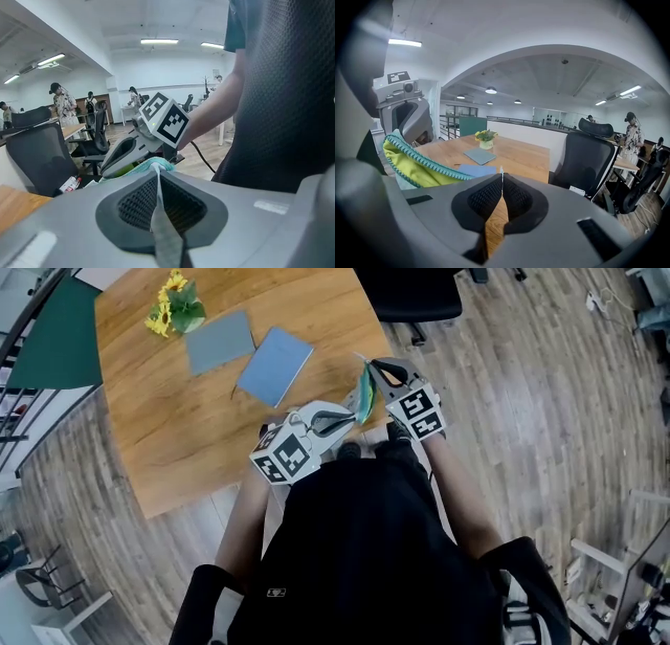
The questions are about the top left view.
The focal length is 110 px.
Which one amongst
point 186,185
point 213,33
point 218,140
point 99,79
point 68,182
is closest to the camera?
point 186,185

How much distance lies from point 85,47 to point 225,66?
5401 millimetres

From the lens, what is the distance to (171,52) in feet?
11.506

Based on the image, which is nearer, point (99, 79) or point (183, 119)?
point (183, 119)

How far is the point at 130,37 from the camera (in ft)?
8.142

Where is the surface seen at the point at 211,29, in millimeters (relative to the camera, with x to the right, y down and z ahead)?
(1568, -3383, 2431)

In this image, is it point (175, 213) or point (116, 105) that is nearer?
point (175, 213)

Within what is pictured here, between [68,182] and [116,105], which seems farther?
[116,105]

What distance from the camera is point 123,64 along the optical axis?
10.811ft

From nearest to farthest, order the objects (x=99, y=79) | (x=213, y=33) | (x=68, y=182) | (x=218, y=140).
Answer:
(x=68, y=182) → (x=218, y=140) → (x=213, y=33) → (x=99, y=79)

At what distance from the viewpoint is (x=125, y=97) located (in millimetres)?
3805

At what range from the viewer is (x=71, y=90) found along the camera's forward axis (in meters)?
3.076

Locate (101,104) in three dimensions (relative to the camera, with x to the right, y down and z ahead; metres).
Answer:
(-0.952, -0.405, 1.329)

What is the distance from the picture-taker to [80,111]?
3067 millimetres

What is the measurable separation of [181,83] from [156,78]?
1.056 metres

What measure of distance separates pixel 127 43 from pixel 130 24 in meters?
0.916

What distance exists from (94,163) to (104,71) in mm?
3176

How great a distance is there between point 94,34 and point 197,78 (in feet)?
12.849

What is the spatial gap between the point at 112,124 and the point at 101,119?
2.973 m

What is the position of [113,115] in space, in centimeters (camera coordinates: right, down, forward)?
(-213.2, -68.7, 391.0)

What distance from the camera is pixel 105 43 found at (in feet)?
7.363

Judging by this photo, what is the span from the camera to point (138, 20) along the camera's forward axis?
71.15 inches

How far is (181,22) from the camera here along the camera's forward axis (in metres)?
2.103
